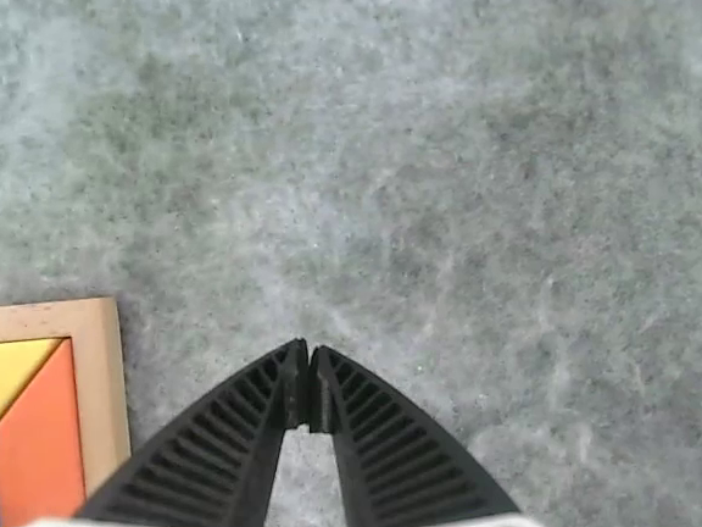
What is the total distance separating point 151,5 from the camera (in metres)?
0.16

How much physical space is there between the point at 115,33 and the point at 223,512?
14.1 centimetres

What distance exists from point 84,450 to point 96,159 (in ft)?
0.27

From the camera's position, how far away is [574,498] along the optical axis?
154 mm

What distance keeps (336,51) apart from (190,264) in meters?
0.07

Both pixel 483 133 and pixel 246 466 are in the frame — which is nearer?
pixel 246 466

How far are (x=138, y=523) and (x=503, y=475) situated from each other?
0.11 metres

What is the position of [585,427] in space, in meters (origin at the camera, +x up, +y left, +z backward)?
(-0.044, -0.063, -0.153)

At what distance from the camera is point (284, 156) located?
158mm

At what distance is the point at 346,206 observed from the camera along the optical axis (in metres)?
0.16

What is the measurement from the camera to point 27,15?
0.16 metres

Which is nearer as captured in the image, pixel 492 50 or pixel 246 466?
pixel 246 466

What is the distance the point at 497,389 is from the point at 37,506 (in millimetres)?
133

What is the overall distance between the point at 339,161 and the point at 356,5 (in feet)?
0.14

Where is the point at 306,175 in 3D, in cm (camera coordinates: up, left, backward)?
(2.5, 1.3, -15.7)

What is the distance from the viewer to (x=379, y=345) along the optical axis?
0.514 ft

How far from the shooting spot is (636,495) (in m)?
0.15

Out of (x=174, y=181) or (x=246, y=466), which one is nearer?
(x=246, y=466)

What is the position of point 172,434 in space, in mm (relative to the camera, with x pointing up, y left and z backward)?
(-28, 30, -91)

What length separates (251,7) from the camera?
0.16 metres

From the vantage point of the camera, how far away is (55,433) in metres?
0.15
